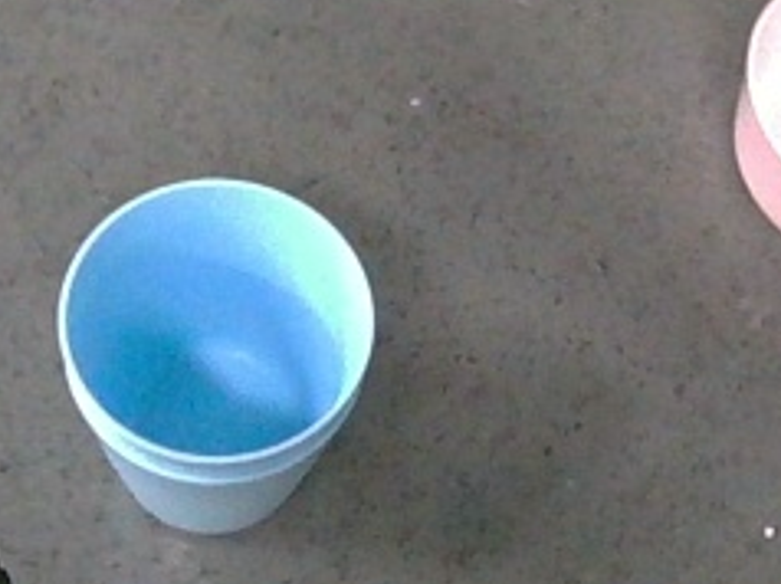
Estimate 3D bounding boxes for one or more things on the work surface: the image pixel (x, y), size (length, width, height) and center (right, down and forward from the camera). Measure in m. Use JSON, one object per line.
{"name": "blue plastic cup", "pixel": [214, 336], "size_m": [0.076, 0.076, 0.096], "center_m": [-0.049, 0.028, 0.366]}

